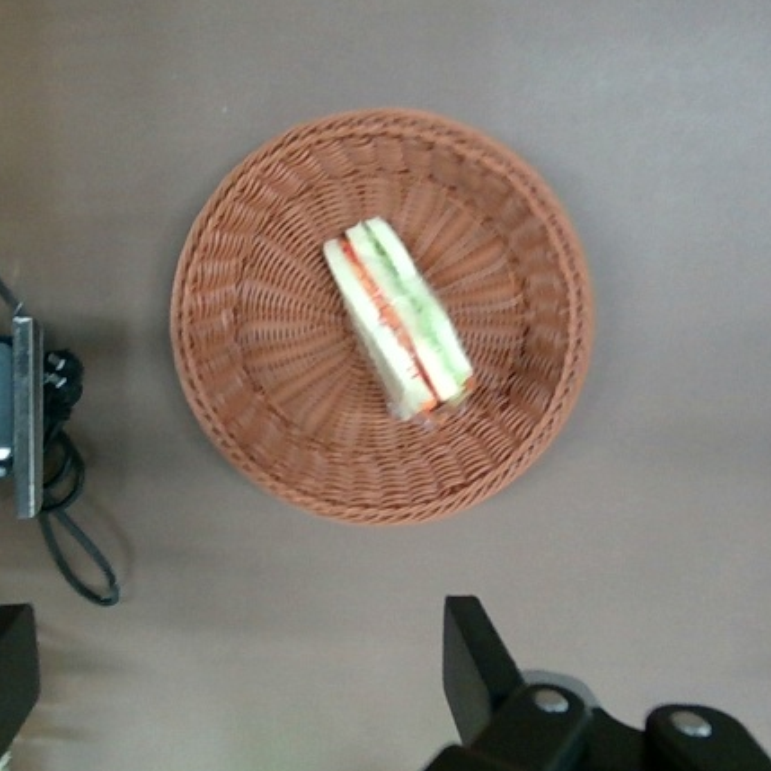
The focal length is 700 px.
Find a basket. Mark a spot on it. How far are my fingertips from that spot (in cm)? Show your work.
Where the fingertips would meet: pixel (282, 599), depth ≈ 16.3 cm
Basket: pixel (257, 349), depth ≈ 54.0 cm
Forward = object depth - fingertip depth = 54.0 - 16.3 = 37.7 cm
Right of the fingertips ≈ -4.7 cm
Down from the fingertips ≈ -7.3 cm
Total distance = √(forward² + right² + down²) = √(37.7² + (-4.7)² + (-7.3)²) = 38.7 cm
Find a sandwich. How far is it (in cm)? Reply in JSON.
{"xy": [401, 315], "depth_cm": 44.4}
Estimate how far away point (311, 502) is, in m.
0.525
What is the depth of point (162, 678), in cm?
63.6
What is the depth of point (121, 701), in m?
0.646
